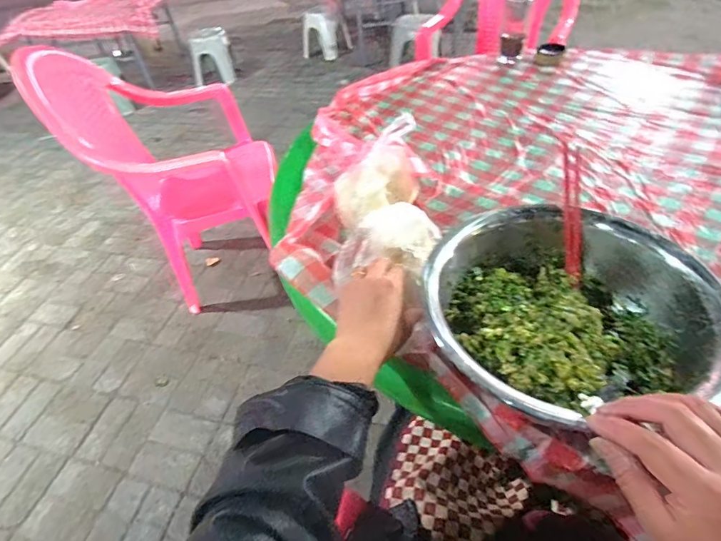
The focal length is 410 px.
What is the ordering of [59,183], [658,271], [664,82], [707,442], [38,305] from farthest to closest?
[59,183], [38,305], [664,82], [658,271], [707,442]

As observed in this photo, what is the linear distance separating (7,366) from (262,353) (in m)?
0.880

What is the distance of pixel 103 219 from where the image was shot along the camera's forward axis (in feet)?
6.521

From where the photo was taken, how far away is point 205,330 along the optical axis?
146.7 cm

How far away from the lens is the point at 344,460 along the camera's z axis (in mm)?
362

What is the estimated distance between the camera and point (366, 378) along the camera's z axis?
16.63 inches

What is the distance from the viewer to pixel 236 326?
1.479 metres

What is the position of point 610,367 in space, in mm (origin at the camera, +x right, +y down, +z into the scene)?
(260, 101, 429)

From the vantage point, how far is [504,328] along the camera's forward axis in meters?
0.460

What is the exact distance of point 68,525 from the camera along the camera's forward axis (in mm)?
1060

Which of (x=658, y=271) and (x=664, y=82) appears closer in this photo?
(x=658, y=271)

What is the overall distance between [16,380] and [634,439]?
174.7cm

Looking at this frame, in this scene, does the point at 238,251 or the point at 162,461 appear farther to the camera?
the point at 238,251

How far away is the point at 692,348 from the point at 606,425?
189 millimetres

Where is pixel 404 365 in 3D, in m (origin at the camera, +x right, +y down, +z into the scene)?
(0.055, 0.118, 0.511)

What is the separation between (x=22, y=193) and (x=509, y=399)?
103.96 inches

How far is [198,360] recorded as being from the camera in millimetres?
1375

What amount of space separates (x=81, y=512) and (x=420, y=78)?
144.7 centimetres

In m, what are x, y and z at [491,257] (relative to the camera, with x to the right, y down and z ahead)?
(0.179, -0.018, 0.568)

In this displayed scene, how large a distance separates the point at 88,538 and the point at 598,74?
1740 mm

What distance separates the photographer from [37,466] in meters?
1.169

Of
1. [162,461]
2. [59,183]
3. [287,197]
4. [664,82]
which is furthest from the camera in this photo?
[59,183]

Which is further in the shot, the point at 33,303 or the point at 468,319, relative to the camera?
the point at 33,303
